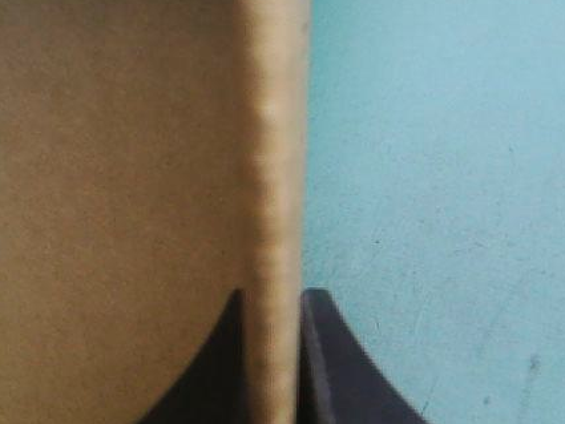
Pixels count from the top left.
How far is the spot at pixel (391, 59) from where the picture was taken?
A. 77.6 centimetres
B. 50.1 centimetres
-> B
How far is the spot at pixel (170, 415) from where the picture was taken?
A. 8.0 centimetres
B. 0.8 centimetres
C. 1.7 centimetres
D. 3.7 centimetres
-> A
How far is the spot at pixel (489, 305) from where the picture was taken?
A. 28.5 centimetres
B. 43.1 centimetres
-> B
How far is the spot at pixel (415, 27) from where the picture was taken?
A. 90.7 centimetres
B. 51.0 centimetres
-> B
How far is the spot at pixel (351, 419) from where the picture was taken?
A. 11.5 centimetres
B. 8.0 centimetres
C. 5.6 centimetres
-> B
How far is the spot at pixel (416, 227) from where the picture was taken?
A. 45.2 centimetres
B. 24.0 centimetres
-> A
